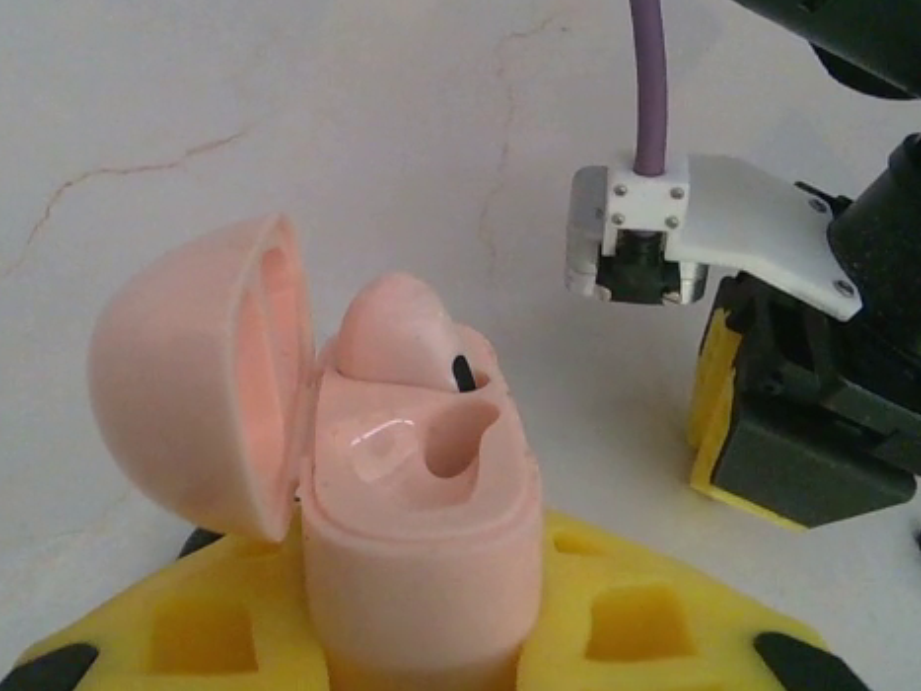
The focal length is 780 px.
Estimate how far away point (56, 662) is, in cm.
6.1
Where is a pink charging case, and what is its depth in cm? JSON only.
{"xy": [225, 417], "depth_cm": 6.1}
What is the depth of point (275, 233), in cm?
8.2
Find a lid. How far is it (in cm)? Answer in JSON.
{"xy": [204, 348], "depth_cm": 6.1}
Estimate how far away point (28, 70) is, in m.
0.268
